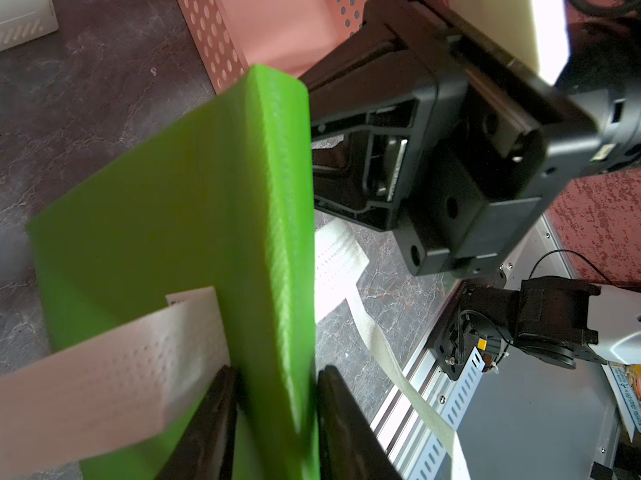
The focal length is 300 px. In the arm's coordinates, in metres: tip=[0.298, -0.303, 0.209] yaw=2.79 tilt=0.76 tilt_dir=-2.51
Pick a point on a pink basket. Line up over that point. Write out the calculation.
Pink basket: pixel (270, 2)
Spot straight below the gripper: (278, 380)
Error right in the image ≈ 0.090 m, ignoring height (the point only appears left of the landing spot because of the viewpoint)
Error up in the image ≈ 0.308 m
Image right, in the arm's axes = (cos(yaw), sin(yaw)) = (cos(2.79), sin(2.79)) = (-0.939, 0.344)
Image up, in the arm's axes = (-sin(yaw), cos(yaw)) = (-0.344, -0.939)
Move = error right · image right + error up · image up = 0.090 · (-0.939, 0.344) + 0.308 · (-0.344, -0.939) = (-0.190, -0.258) m
Goal = tip + move = (0.298, -0.303) + (-0.190, -0.258) = (0.108, -0.561) m
Distance to move = √((-0.190)² + (-0.258)²) = 0.320 m
Lined up already (within 0.02 m)? 0.320 ≥ 0.02, so no
